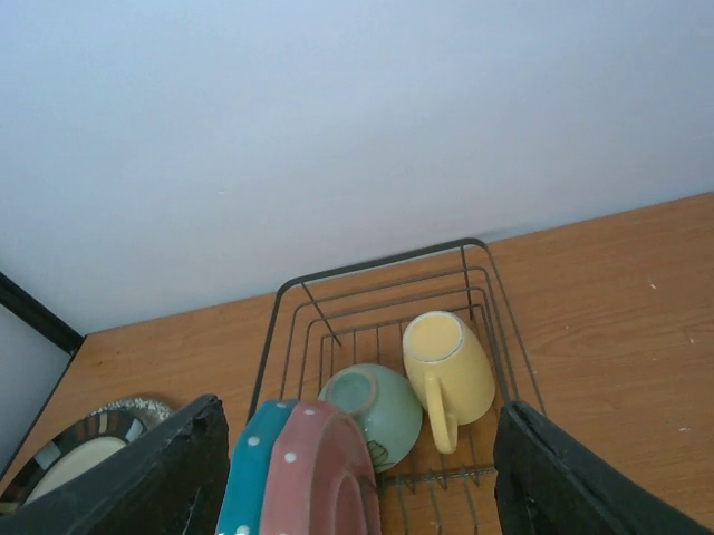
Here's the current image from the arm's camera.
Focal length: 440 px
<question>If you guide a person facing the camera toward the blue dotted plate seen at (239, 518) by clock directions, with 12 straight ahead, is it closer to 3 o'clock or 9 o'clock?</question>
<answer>3 o'clock.</answer>
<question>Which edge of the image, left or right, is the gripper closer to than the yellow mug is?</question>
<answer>Left.</answer>
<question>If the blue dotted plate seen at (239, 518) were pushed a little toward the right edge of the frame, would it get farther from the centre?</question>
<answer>No.</answer>
